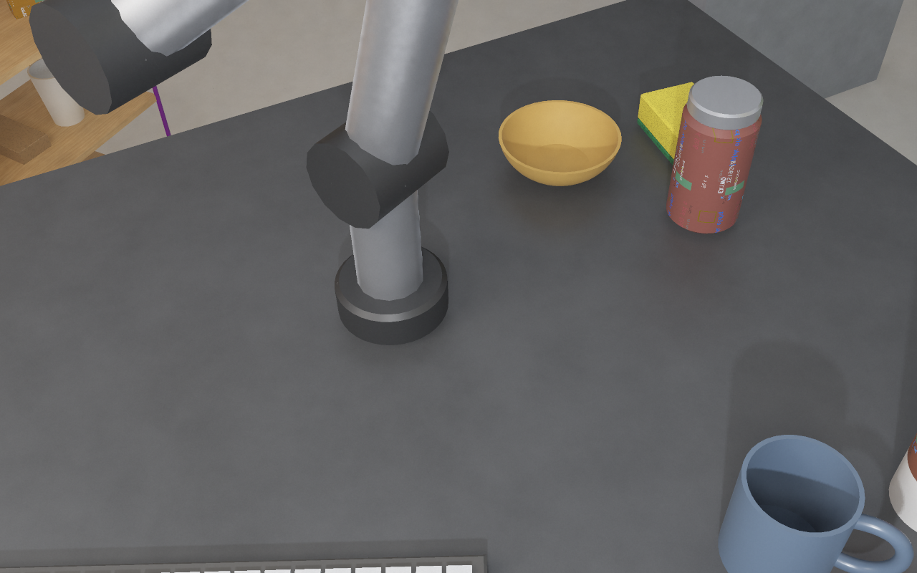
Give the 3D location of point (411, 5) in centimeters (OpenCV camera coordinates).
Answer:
(-2.6, -15.5, 52.1)

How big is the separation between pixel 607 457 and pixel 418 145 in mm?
255

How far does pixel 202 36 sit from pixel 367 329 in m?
0.263

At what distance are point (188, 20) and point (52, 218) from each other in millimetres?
418

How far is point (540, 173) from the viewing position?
0.838 meters

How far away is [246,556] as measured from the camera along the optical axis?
2.036 ft

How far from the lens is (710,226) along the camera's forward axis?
32.02 inches

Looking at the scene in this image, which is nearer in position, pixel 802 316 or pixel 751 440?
pixel 751 440

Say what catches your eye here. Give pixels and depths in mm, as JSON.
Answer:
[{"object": "jar", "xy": [714, 153], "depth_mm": 759}, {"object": "bowl", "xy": [559, 142], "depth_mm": 915}]

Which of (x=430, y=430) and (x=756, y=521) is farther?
(x=430, y=430)

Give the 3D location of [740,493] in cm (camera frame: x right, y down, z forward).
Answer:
(16.7, 12.3, 56.3)

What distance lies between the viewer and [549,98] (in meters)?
0.976

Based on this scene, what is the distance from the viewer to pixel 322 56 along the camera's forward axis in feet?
8.225

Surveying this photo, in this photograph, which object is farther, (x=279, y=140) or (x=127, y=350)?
(x=279, y=140)

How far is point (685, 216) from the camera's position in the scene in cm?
81.5

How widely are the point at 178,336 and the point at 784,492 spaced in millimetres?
468

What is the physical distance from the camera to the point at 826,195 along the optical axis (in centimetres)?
85.9

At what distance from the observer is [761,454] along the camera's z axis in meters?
0.584
